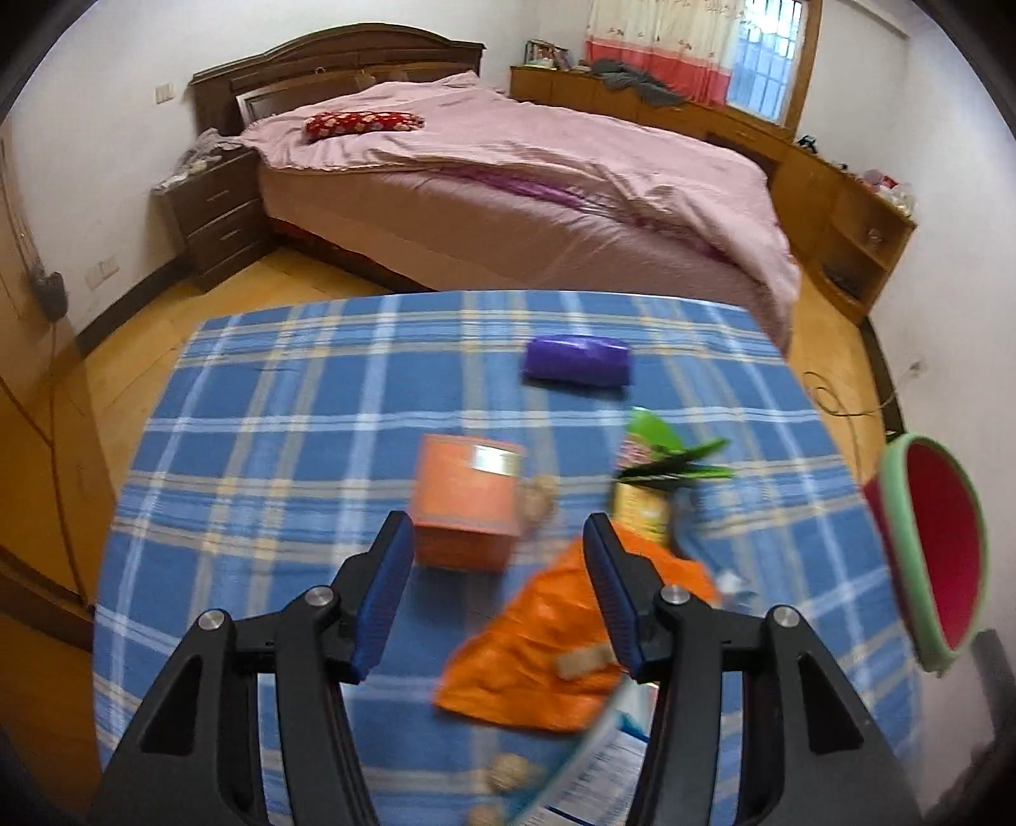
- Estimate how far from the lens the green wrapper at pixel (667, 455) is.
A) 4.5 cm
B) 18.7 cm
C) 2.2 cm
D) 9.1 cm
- B) 18.7 cm
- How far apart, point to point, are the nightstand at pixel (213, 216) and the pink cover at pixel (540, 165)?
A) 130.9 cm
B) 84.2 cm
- A) 130.9 cm
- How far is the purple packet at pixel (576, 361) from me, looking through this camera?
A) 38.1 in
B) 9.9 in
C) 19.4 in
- B) 9.9 in
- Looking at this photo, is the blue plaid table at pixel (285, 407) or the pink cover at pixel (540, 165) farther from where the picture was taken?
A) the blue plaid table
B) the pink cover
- B) the pink cover
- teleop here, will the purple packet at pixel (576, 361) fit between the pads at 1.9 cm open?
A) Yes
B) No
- B) No
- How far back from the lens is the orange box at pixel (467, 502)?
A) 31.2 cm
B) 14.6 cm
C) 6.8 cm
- B) 14.6 cm
